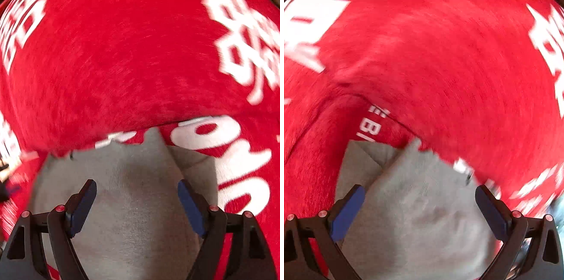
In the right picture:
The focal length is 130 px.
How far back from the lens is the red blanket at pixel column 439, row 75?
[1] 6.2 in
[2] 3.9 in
[1]
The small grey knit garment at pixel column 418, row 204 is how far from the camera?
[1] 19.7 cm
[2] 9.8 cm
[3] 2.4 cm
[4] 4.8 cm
[1]
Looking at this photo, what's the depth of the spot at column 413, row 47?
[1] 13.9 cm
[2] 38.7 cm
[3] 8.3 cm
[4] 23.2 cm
[1]
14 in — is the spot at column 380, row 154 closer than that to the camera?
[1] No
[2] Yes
[2]
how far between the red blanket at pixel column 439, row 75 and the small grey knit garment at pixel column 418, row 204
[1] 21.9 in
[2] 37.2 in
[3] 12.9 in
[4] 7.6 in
[4]
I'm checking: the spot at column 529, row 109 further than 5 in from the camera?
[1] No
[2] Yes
[2]
